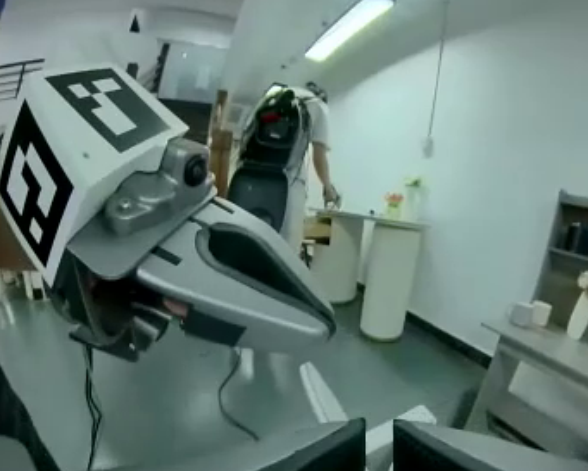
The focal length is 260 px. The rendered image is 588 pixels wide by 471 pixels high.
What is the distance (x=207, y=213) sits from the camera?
16.8 centimetres

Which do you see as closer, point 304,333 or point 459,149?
point 304,333

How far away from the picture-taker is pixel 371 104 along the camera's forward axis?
7.616 feet

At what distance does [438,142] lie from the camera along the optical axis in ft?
5.17

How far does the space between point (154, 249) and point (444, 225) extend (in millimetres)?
1687

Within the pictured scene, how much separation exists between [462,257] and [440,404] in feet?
2.87

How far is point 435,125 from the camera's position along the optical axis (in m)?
1.61

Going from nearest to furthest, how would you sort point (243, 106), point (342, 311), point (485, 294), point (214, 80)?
point (485, 294), point (342, 311), point (214, 80), point (243, 106)

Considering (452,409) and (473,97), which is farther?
(473,97)

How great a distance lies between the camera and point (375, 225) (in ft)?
4.70

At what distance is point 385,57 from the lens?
2.20m

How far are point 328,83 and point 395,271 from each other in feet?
9.16

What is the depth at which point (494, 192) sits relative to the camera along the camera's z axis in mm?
1163

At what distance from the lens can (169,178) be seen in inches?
5.49

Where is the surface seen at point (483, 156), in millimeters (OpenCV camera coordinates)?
(1036, -518, 1241)

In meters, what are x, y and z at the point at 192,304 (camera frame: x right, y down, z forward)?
(-0.042, 0.026, 0.104)

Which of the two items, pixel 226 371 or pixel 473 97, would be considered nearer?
pixel 226 371

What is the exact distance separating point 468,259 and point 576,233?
2.179ft

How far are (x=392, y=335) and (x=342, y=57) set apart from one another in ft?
10.22

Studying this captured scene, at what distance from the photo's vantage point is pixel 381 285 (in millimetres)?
1417

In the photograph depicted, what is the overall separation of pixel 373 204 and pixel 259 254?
2122 mm

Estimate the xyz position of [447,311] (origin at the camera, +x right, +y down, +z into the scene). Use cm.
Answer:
(94.2, 45.3, 137.0)

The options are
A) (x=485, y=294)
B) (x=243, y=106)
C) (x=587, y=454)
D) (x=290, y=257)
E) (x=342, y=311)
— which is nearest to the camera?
(x=290, y=257)
